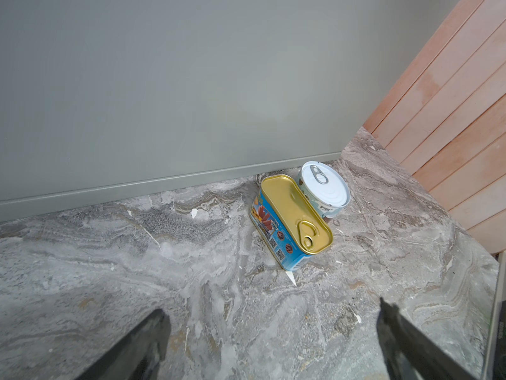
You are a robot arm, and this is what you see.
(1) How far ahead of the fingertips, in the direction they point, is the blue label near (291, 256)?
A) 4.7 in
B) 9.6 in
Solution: A
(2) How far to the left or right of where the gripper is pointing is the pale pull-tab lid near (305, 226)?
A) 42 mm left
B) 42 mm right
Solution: B
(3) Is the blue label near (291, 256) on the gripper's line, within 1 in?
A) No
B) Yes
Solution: A
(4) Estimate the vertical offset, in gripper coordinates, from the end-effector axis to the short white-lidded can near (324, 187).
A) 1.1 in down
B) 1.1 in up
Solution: A
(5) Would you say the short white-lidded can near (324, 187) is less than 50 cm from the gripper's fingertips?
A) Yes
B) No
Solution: A
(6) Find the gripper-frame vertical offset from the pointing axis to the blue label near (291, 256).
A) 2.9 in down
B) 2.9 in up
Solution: A
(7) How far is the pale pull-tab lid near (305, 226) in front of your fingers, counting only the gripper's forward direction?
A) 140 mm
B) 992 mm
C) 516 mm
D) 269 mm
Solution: A
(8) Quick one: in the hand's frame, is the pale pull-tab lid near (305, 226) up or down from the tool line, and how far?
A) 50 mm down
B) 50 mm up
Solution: A
